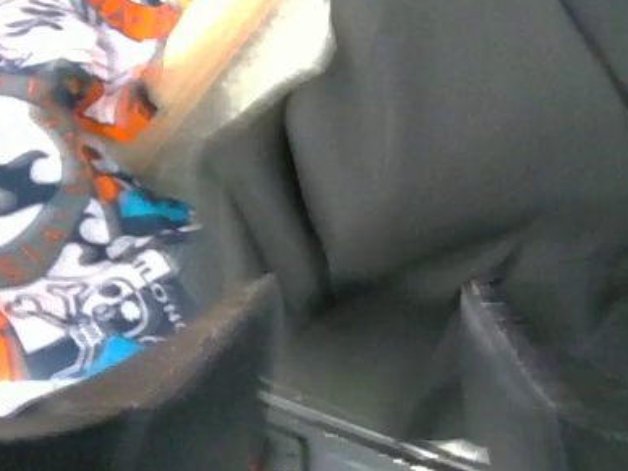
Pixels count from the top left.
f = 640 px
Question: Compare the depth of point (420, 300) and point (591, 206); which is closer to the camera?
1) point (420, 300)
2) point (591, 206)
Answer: 2

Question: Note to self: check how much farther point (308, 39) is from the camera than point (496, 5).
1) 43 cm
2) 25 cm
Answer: 2

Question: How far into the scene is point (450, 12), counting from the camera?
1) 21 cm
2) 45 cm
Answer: 1

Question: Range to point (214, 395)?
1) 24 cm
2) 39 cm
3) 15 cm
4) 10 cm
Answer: 4

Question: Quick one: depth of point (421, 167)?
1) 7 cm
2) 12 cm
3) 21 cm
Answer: 3

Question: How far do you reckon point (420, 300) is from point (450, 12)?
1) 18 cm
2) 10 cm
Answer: 2

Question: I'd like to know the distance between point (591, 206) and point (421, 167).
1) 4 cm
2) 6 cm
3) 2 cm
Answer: 2

